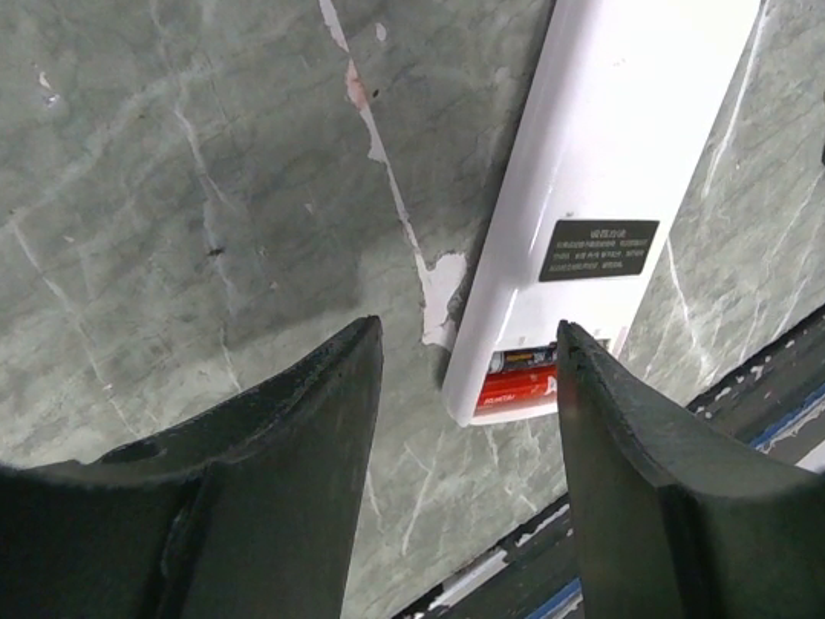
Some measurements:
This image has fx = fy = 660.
The separation between the fingertips and the red-orange battery near (516, 385) measures 1.7 inches.
